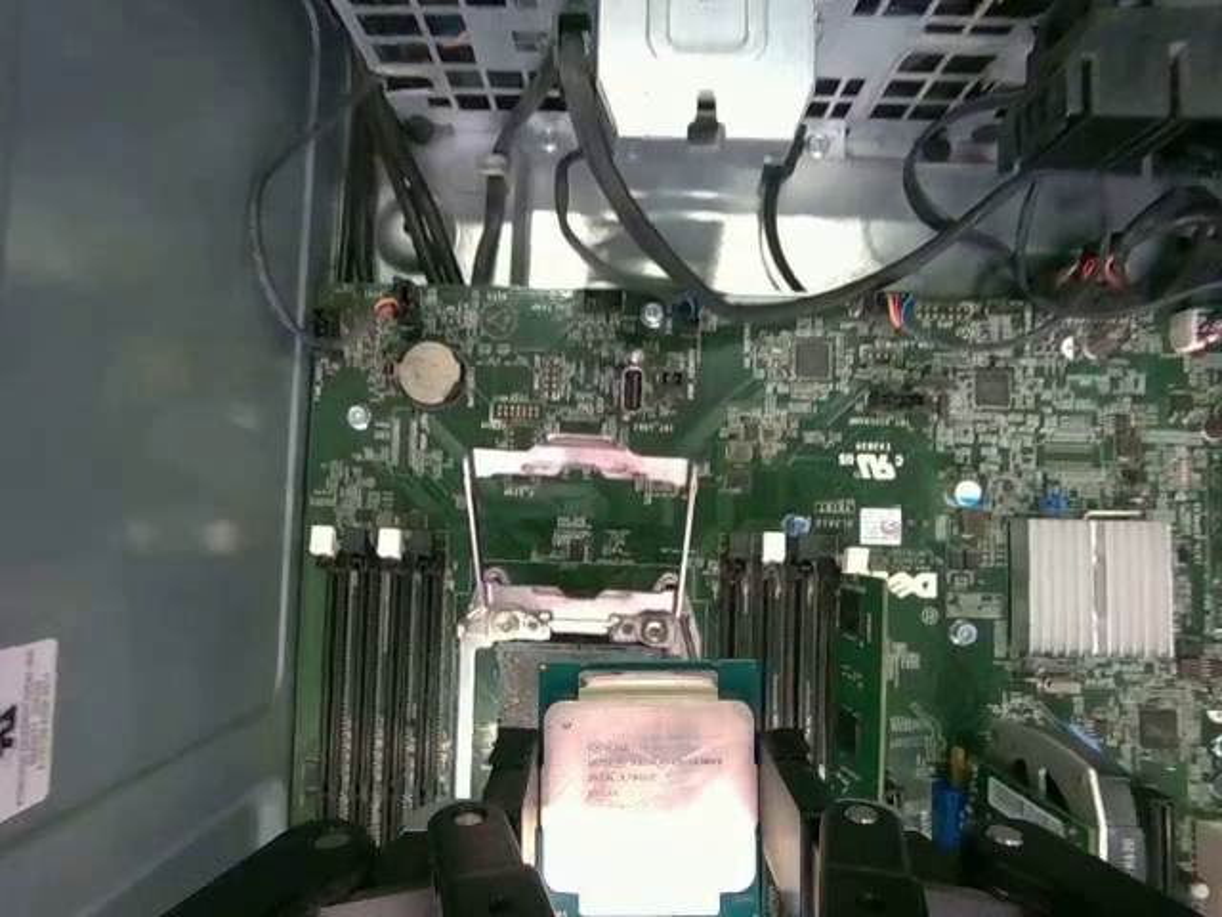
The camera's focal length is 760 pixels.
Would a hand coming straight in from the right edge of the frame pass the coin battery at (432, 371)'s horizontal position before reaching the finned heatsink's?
No

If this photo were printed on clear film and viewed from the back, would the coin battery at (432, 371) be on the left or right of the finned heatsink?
Right

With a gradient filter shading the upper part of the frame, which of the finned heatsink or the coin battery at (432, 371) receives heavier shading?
The coin battery

